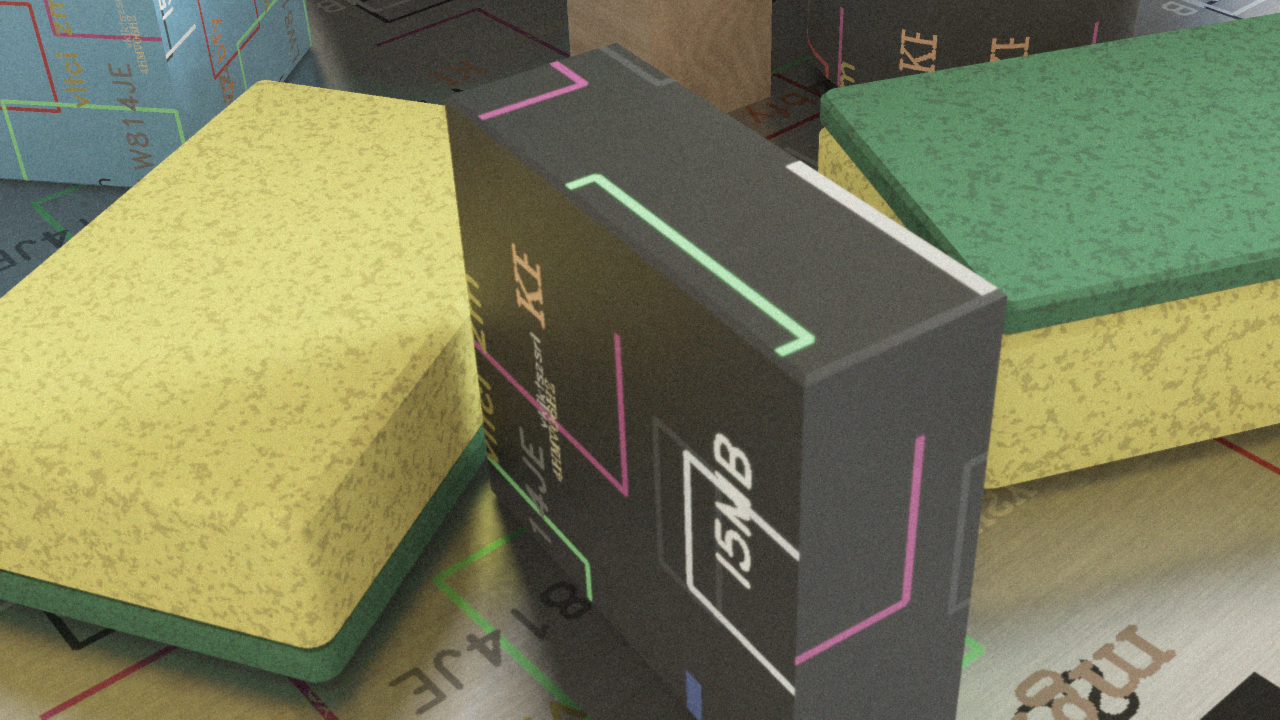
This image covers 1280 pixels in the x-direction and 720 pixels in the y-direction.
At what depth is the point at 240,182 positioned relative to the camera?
0.913 ft

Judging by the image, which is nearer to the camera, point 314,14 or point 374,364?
point 374,364

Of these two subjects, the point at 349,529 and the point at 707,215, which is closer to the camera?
the point at 707,215

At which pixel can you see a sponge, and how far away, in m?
(246, 386), 0.231 m

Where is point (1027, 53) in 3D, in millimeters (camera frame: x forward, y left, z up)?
(331, -80, 63)

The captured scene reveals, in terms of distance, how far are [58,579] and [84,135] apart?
13.3cm

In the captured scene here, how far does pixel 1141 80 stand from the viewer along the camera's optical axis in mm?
285

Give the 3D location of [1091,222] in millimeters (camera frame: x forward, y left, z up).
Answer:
(248, -70, 21)

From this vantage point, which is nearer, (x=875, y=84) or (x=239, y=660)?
(x=239, y=660)

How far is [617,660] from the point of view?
8.97 inches

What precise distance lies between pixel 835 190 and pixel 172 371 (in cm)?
10.4

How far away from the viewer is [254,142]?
0.29 m

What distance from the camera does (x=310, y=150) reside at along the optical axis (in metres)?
0.29

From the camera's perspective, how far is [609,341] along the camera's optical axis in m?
0.20

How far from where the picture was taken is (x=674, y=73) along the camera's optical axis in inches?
13.55

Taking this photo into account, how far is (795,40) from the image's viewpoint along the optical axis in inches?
15.24

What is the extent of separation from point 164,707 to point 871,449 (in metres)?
0.11

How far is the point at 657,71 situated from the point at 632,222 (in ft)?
0.13
